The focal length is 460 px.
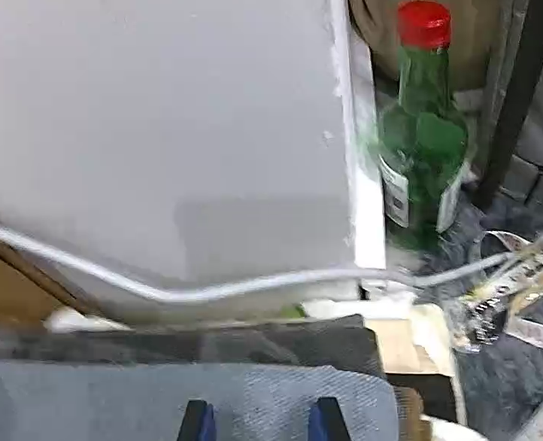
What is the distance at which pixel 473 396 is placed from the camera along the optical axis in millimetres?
293

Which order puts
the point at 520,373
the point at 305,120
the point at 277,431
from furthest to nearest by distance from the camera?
1. the point at 520,373
2. the point at 305,120
3. the point at 277,431

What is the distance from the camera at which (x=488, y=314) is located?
0.32 metres

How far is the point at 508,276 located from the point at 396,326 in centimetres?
12.9

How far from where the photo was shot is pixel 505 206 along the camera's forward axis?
367 millimetres

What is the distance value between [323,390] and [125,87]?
12.2 centimetres

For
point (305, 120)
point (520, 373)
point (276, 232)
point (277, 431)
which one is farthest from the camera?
point (520, 373)

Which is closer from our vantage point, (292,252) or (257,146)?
(257,146)

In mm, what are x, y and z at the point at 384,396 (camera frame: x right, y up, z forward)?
(32, -49, 121)

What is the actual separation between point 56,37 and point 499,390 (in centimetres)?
33.8

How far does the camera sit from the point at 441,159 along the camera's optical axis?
11.57 inches

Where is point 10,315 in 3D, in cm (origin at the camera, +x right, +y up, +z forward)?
(-24.1, -8.1, 37.0)

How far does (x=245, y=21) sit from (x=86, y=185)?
114mm

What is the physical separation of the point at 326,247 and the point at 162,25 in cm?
14.4

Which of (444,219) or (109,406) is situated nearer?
(109,406)

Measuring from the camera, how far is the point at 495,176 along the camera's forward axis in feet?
1.16

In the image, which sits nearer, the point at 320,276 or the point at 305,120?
the point at 305,120

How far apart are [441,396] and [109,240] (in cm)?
19.6

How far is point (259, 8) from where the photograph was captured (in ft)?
0.42

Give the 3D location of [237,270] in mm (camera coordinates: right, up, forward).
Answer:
(-19, -28, 259)

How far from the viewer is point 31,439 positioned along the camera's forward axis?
12.7cm

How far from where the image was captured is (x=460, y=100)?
40.3cm

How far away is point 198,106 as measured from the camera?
0.540ft
